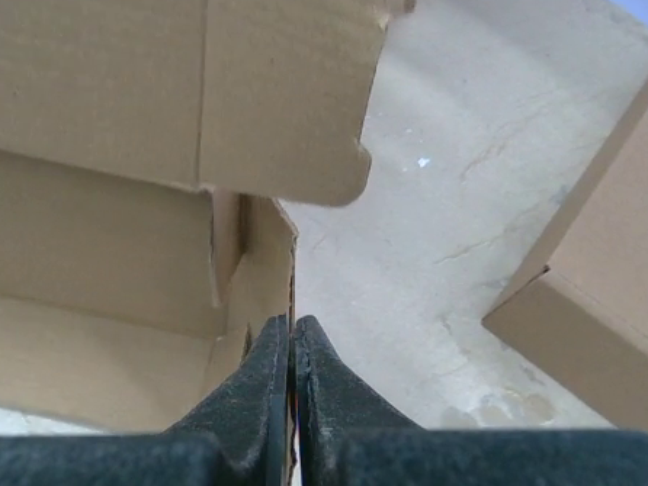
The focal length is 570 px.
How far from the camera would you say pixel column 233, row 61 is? It's about 0.125 metres away.
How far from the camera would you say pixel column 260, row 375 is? It's about 0.098 metres away.
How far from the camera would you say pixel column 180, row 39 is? It's about 0.124 metres away.
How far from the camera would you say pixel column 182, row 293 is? It's about 0.233 metres away.
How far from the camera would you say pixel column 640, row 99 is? It's about 0.352 metres away.
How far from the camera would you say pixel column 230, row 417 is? It's about 0.080 metres away.
